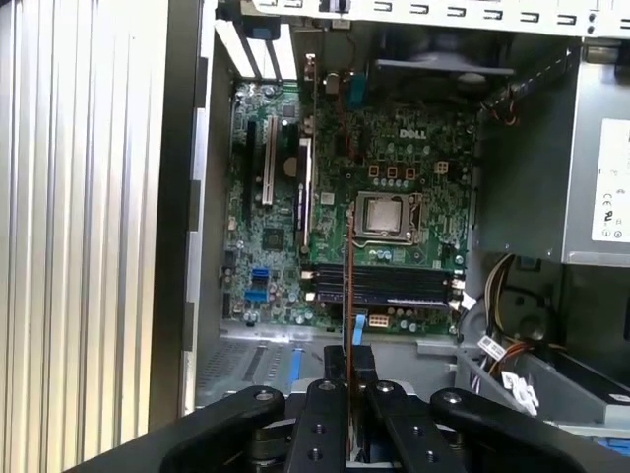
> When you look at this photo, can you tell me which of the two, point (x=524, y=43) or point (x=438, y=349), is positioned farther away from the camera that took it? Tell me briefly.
Point (x=438, y=349) is further.
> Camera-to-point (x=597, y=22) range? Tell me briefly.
Close to 9.0 inches.
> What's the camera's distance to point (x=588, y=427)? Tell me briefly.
9.9 inches from the camera.
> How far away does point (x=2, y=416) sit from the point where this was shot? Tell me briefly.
It's about 16.7 inches away.
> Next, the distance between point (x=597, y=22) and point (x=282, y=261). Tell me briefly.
My estimate is 11.9 inches.
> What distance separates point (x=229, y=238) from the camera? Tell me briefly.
Point (x=229, y=238) sits about 15.6 inches away.
